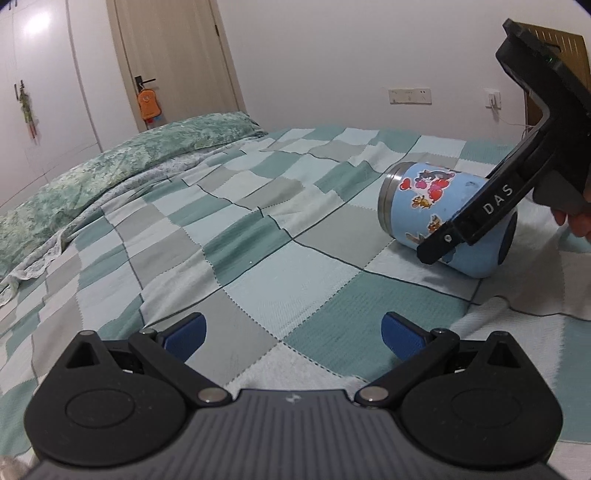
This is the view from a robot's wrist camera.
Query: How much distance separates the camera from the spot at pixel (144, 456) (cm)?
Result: 3.7
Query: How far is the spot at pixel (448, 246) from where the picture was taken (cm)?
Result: 17.1
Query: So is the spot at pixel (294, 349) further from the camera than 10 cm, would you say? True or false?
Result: True.
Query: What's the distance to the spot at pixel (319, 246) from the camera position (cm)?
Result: 30.1
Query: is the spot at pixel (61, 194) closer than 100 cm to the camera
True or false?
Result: True.
